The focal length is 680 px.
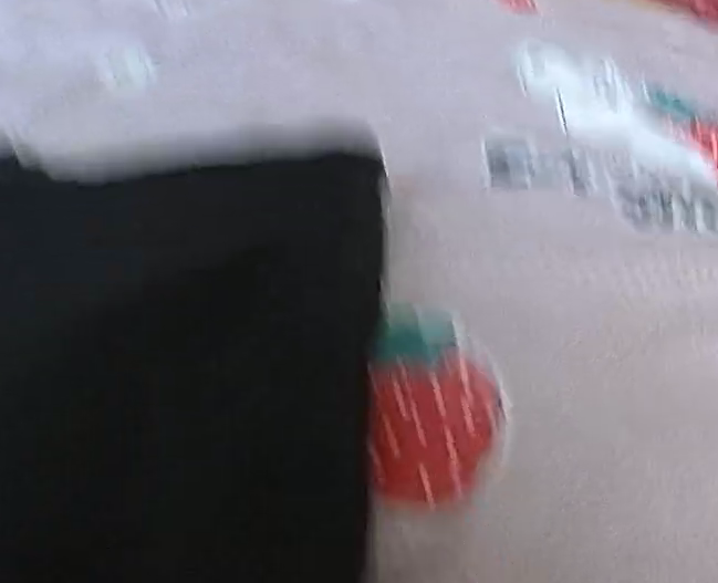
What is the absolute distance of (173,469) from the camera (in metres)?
0.140

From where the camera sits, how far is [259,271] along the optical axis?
19.4cm

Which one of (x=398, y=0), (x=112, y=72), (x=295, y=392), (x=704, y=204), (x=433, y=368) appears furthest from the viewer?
(x=398, y=0)

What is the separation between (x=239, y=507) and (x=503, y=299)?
112 millimetres

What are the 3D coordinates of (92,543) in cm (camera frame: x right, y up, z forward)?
(-5.5, -5.0, 12.4)

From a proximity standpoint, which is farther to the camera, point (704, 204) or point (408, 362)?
point (704, 204)

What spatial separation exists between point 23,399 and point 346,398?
80mm

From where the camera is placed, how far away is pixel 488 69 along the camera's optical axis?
0.374 metres

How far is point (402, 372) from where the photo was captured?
18.4cm

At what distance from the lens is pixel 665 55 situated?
465 mm

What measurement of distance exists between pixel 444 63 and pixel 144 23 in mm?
197

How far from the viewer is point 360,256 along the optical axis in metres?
0.204

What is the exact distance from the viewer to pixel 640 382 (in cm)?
18.8

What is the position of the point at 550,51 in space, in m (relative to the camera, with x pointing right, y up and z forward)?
(0.125, 0.162, 0.417)

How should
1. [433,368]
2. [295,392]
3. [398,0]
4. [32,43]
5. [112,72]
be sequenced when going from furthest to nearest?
[398,0], [32,43], [112,72], [433,368], [295,392]

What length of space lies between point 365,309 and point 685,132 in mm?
263

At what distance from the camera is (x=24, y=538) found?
123 mm

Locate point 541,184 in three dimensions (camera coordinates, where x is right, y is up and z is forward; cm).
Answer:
(7.4, 4.6, 26.9)

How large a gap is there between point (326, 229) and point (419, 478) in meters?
0.088

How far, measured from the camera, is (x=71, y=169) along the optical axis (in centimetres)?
25.3

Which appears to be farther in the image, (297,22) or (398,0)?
(398,0)

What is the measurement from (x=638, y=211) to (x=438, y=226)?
90mm

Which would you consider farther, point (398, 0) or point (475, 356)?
point (398, 0)
